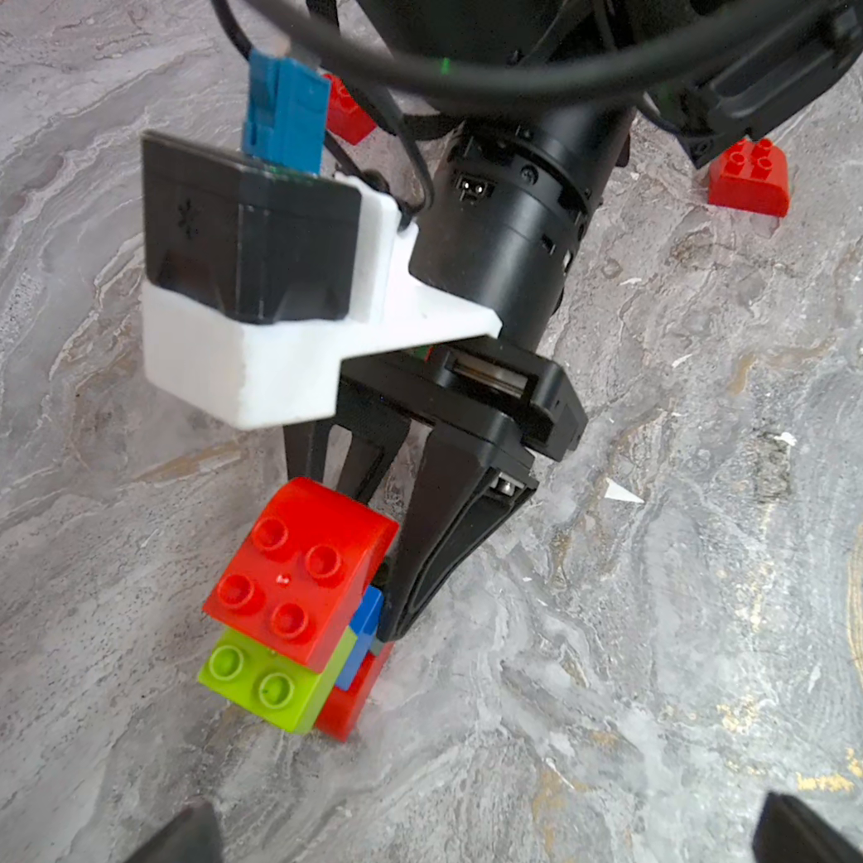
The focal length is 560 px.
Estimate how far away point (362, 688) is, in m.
0.199
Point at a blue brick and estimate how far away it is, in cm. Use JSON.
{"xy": [285, 126], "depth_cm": 10.9}
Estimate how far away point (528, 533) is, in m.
0.257
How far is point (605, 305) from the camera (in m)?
0.308
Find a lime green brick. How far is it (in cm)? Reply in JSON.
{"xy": [257, 677], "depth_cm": 15.0}
